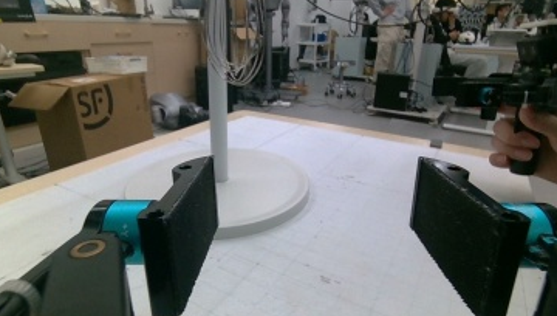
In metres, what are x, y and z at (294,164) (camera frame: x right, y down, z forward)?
(0.022, 0.009, 0.445)

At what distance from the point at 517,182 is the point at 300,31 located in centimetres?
507.5

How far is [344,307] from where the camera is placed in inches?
9.25

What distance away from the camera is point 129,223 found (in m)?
0.076

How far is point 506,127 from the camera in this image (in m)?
0.359

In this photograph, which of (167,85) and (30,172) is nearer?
(30,172)

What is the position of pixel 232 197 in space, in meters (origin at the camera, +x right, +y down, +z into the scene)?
(-0.049, 0.042, 0.359)

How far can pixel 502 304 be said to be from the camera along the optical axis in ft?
0.225

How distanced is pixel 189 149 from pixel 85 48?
2.538m

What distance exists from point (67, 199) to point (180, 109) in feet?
7.610

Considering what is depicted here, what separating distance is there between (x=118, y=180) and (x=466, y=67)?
3.861m

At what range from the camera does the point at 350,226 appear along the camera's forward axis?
33.0 cm

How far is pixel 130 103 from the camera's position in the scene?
194.9cm

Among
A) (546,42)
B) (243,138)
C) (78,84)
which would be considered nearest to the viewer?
(546,42)

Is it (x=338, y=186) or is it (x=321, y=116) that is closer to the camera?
(x=338, y=186)

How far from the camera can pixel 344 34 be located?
500.7 centimetres

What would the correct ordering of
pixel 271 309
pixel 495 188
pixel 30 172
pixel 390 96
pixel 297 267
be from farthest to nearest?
1. pixel 390 96
2. pixel 30 172
3. pixel 495 188
4. pixel 297 267
5. pixel 271 309

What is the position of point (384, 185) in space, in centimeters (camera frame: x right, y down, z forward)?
(13.4, 3.4, 42.1)

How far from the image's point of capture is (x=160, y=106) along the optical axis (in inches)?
99.75

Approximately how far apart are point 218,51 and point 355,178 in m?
0.229

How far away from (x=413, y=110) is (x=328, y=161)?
9.688ft

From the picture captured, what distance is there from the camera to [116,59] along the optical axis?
1903 mm

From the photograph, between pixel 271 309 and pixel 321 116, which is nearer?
pixel 271 309
